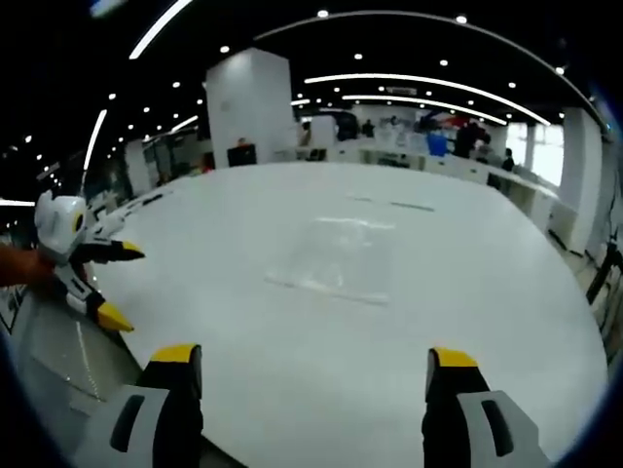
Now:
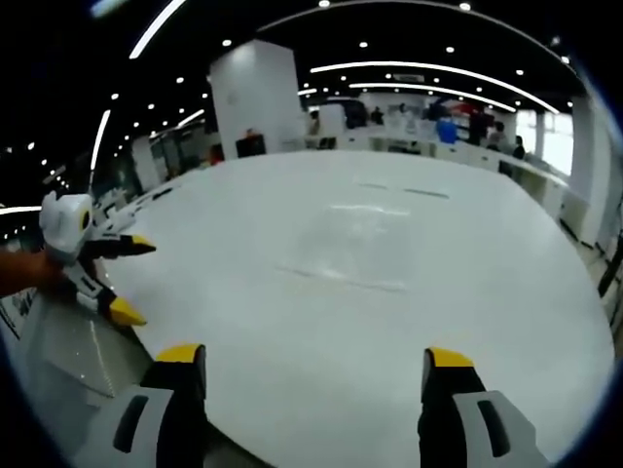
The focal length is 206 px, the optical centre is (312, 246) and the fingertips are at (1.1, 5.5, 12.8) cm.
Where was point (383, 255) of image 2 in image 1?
[368, 268]
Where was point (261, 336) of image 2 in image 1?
[248, 344]
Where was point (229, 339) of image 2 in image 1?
[217, 346]
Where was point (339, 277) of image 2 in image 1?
[325, 289]
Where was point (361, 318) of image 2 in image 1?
[347, 329]
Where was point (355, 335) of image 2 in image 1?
[342, 346]
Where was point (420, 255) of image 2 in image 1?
[405, 268]
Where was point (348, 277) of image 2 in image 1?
[335, 289]
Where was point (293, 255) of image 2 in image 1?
[280, 267]
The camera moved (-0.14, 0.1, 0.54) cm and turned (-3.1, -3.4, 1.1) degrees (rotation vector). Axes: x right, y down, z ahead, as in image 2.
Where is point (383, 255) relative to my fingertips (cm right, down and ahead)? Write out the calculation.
Same point in image 1: (368, 268)
Lens distortion: small
With the camera's turn undone = (368, 268) rotated by (3.1, 3.4, -1.1) degrees = (381, 256)
Shift in x = 381 − 383 = -2 px, too small to triangulate
Depth by eye ≈ 27.7 cm
Right of the camera ≈ 9.9 cm
Down from the camera ≈ 1.3 cm
Offset = (right, down, depth) − fingertips = (9.9, 1.3, 27.7) − (1.1, 5.5, 12.8) = (8.8, -4.2, 14.9) cm
Between the fingers? no
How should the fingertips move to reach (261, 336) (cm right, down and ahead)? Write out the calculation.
Same point in image 1: (248, 344)
Lens distortion: too large to triangulate
Depth by eye ≈ 18.9 cm
Right of the camera ≈ -5.1 cm
Down from the camera ≈ 9.1 cm
Offset = (right, down, depth) − fingertips = (-5.1, 9.1, 18.9) − (1.1, 5.5, 12.8) = (-6.2, 3.6, 6.1) cm
Between the fingers? no
